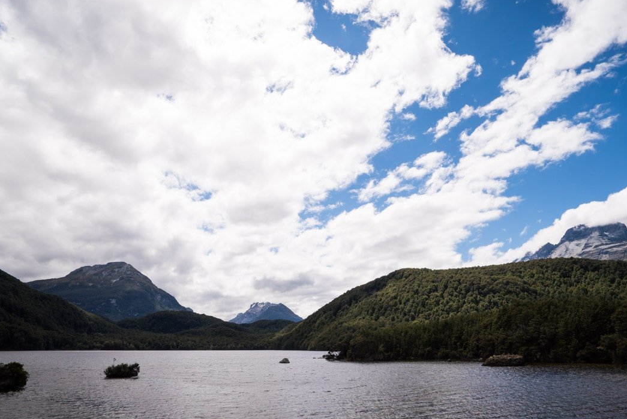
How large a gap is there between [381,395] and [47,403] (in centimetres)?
5825

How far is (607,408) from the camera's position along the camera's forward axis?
4995 cm

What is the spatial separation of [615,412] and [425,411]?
81.5 ft

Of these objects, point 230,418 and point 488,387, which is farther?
point 488,387

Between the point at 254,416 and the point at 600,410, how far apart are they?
4853cm

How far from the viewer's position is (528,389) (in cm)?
7035

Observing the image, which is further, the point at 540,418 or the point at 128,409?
the point at 128,409

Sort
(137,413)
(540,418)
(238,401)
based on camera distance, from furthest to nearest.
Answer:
(238,401)
(137,413)
(540,418)

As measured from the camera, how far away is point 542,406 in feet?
176

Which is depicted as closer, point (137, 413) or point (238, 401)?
point (137, 413)

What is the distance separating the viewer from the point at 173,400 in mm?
73358

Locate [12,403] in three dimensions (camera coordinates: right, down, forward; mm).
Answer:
(-49549, 32429, 67053)

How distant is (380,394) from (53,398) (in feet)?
200

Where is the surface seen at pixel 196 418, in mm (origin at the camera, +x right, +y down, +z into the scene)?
(-16364, 29885, 55301)

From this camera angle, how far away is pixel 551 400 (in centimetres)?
5854

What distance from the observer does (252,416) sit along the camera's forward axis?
5548 cm

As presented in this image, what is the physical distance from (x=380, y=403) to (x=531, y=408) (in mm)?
23412

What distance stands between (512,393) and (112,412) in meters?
67.3

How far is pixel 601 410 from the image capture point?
49082mm

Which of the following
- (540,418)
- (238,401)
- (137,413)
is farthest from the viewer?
(238,401)

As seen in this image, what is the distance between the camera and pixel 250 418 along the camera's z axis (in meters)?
54.6

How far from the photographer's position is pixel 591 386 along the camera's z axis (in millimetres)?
70500

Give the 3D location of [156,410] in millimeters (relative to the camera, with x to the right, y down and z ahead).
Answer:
(-24437, 31988, 61989)
